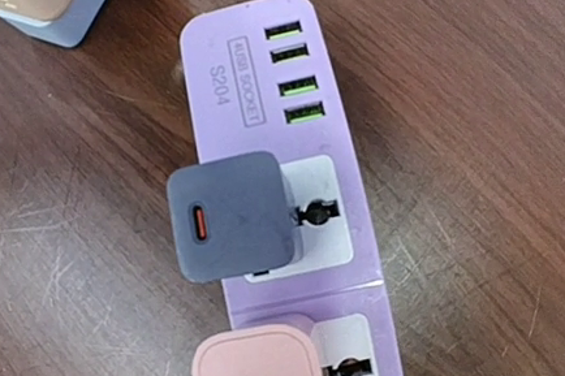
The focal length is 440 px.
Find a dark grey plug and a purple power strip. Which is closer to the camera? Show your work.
Dark grey plug: at (231, 204), depth ≈ 10.2 cm
Purple power strip: at (237, 106), depth ≈ 14.1 cm
Compare the depths: 10.2 < 14.1
Closer: dark grey plug
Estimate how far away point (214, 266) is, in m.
0.100
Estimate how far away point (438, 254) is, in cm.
15.4
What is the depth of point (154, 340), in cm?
16.4
